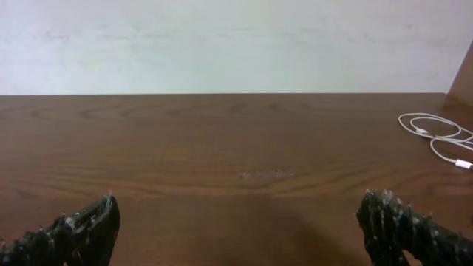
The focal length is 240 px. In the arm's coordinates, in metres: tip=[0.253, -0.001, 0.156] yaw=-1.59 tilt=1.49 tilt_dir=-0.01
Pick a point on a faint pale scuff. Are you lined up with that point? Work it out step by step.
Faint pale scuff: at (264, 175)
Spot straight below the gripper: below the image
Offset right in the image ≈ 0.039 m
Offset up in the image ≈ 0.215 m
Image right, in the arm's axes = (cos(yaw), sin(yaw)) = (cos(-1.59), sin(-1.59)) = (-0.019, -1.000)
Image up, in the arm's axes = (-sin(yaw), cos(yaw)) = (1.000, -0.019)
Move = offset right × image right + offset up × image up = 0.039 × (-0.019, -1.000) + 0.215 × (1.000, -0.019) = (0.214, -0.043) m
Target = tip + move = (0.253, -0.001) + (0.214, -0.043) = (0.467, -0.044) m
Length of the move = √(0.214² + (-0.043)²) = 0.218 m
Lined up (within 0.02 m)? 0.218 ≥ 0.02, so no
